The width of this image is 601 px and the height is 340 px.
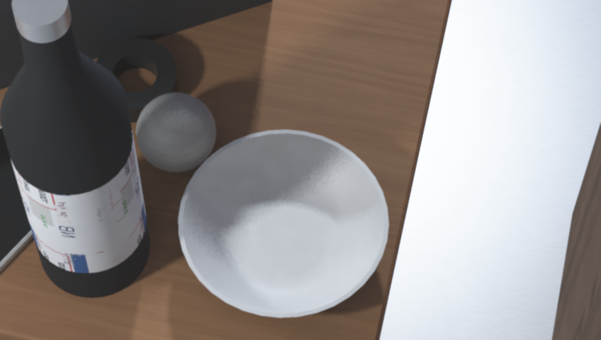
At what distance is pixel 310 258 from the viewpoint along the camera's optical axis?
1198 millimetres

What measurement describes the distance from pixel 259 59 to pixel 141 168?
122mm

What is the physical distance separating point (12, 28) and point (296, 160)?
0.711 ft

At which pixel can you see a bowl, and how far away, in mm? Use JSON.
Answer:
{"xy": [283, 223], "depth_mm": 1211}

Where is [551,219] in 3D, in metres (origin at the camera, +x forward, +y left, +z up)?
(2.085, -0.298, -0.059)

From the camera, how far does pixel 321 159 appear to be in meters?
1.221

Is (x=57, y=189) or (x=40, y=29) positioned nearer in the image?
(x=40, y=29)

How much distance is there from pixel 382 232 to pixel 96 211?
8.21 inches

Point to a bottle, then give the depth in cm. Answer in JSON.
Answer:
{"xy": [74, 158], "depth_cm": 102.2}

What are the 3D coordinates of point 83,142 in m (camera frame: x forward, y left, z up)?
(1.018, 0.126, 0.016)

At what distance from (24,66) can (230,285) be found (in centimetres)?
25.1

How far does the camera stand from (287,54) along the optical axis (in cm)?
128.2

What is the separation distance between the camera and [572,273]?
1878mm

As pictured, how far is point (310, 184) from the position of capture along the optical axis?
122.4cm

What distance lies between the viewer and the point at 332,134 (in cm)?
125.0

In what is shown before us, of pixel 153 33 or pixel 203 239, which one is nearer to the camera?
pixel 203 239

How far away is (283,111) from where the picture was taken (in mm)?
1259

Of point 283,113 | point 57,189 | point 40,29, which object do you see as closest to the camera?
point 40,29

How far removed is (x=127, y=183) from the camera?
1.087 meters
